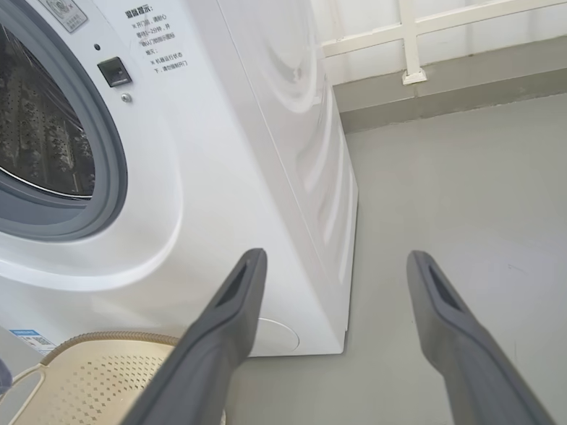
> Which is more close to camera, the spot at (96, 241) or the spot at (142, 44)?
The closer one is the spot at (142, 44).
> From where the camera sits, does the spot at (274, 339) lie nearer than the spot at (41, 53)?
no
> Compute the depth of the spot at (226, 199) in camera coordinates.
Estimated at 35.5 centimetres.
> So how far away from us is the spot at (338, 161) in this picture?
About 64.6 centimetres.
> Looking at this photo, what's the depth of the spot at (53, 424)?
Its depth is about 55.4 centimetres.
